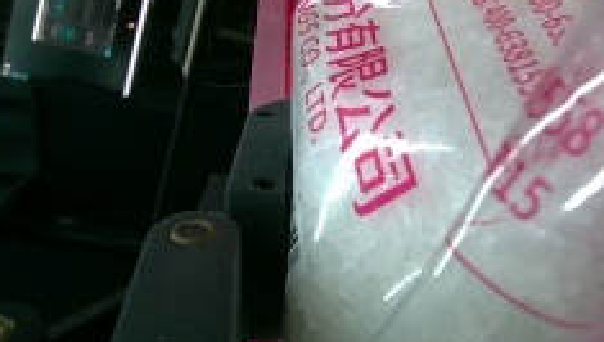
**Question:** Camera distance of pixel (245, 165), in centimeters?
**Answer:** 9.6

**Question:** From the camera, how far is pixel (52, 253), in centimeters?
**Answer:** 160.5

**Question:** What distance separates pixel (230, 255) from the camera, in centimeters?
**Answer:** 7.4

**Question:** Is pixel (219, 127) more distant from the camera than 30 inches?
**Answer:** yes

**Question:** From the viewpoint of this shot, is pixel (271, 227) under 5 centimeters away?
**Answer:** no

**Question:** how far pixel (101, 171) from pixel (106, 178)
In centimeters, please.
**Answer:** 3.0

